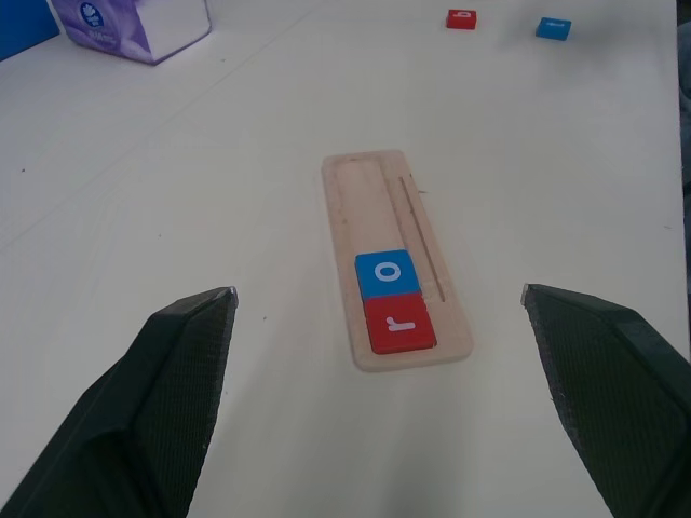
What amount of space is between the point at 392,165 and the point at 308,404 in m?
0.178

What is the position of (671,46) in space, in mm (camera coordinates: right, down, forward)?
(331, -220, 428)

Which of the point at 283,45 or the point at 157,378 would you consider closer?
the point at 157,378

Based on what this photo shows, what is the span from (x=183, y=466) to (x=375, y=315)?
153 millimetres

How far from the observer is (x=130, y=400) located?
0.061m

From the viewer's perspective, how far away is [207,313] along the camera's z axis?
0.085 m

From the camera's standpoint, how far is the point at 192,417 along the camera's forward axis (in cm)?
7.4

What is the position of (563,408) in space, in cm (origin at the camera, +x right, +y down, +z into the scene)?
(4.5, 3.0, 8.7)

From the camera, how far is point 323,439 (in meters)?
0.182

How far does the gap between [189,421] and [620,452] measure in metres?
0.072

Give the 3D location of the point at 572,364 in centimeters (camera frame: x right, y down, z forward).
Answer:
(4.5, 2.0, 8.3)

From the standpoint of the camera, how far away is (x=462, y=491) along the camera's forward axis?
165mm

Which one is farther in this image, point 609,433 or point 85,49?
point 85,49

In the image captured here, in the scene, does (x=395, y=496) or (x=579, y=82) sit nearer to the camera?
(x=395, y=496)

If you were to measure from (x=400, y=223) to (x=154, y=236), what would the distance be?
151mm

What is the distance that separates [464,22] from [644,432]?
0.486 m

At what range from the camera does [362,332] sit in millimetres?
215

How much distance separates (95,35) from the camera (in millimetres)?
433

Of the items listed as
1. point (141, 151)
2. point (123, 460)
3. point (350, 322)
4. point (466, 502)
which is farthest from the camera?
point (141, 151)

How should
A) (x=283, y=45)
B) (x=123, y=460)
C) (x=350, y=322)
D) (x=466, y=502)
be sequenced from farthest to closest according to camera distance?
(x=283, y=45) → (x=350, y=322) → (x=466, y=502) → (x=123, y=460)

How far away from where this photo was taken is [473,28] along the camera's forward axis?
45.4cm

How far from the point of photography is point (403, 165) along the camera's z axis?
0.982 ft

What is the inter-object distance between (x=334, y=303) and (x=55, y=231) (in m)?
0.186
